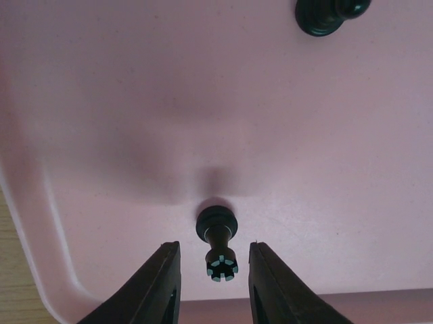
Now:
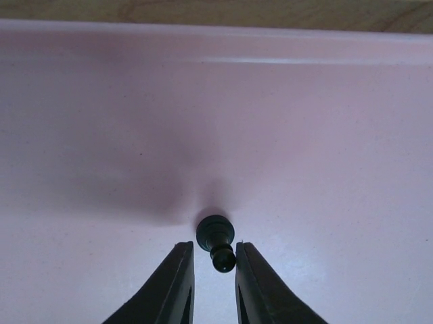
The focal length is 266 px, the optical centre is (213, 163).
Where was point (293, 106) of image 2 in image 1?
out of view
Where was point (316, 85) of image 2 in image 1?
out of view
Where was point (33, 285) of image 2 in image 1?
[87, 55]
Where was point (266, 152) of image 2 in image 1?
out of view
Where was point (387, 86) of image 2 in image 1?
out of view
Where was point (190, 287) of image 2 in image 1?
on the gripper
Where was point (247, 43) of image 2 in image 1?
out of view
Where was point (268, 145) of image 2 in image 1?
out of view
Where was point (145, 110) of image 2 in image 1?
out of view
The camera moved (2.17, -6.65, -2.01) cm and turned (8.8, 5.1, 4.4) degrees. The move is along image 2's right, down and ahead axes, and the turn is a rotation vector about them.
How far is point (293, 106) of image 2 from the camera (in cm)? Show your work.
Same point in image 1: out of view, so can't triangulate
Depth by eye ≈ 10.5 cm
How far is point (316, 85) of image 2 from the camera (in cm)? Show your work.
Same point in image 1: out of view, so can't triangulate
Depth by eye ≈ 10.4 cm
